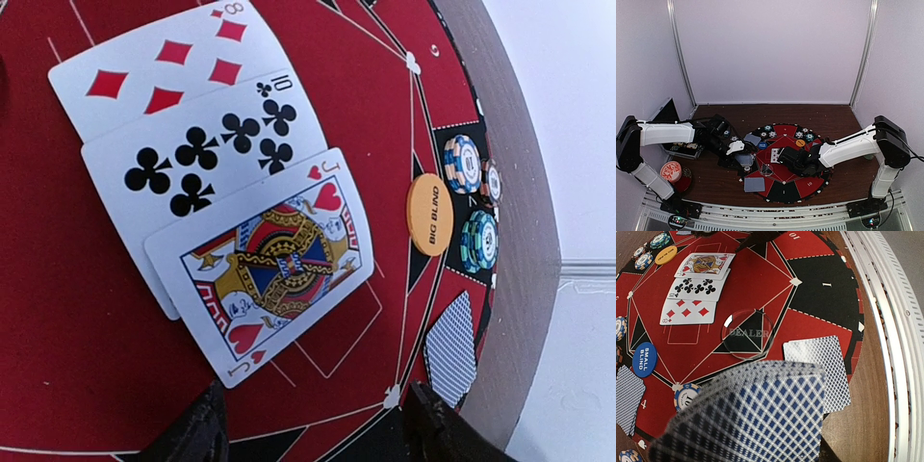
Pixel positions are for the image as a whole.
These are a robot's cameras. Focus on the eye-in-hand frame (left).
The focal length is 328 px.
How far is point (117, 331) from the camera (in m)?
0.084
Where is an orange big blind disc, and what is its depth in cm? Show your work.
Pixel: (430, 213)
Edge pixels: (429, 173), (429, 256)
Span in the image = 256 − 173 = 83 px
Actual span ≈ 4.8 cm
Depth = focal length × actual span ÷ span in the image = 328 × 4.8 ÷ 83 = 19.0 cm
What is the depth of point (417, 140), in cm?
18.2
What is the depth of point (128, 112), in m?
0.085
